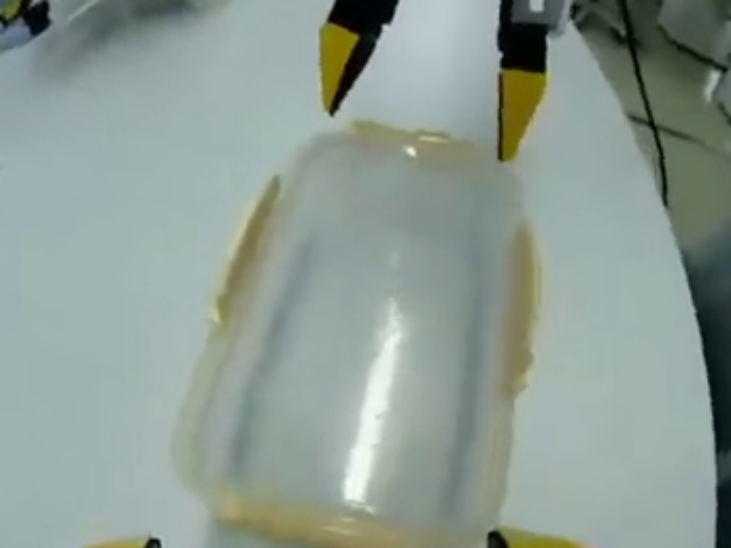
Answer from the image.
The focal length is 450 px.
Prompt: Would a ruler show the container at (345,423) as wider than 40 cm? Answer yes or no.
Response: no

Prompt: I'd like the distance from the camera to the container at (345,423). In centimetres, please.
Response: around 21.2 cm

